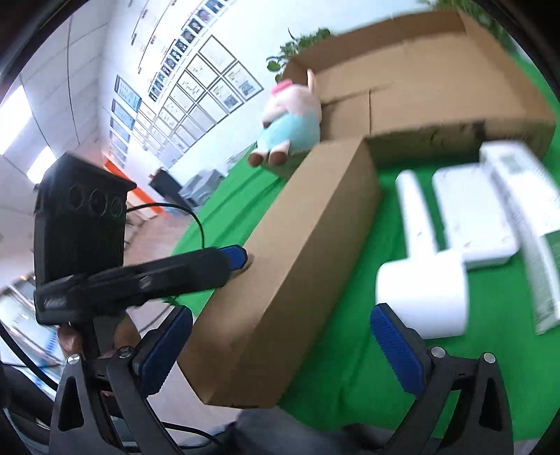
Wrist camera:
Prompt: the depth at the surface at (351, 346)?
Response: Approx. 15.1 cm.

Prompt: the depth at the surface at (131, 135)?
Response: Approx. 276.8 cm.

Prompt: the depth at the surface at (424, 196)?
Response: Approx. 18.3 cm.

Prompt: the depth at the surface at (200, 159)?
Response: Approx. 262.6 cm.

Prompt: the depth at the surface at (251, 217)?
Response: Approx. 37.3 cm.

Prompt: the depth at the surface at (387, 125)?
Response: Approx. 26.7 cm.

